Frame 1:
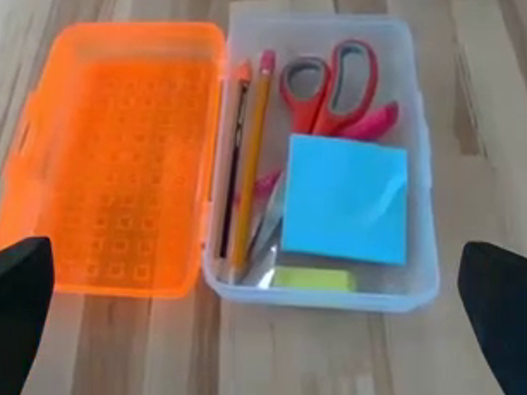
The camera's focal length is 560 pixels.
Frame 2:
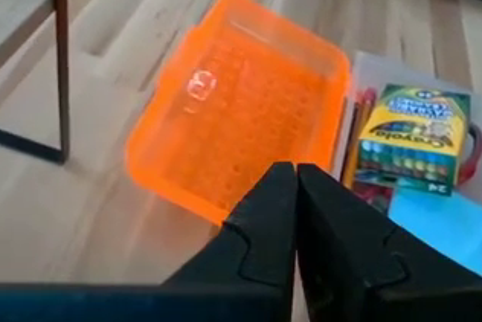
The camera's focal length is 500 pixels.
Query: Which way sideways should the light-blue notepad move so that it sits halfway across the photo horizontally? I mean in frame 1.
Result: Left
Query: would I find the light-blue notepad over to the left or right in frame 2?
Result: Right
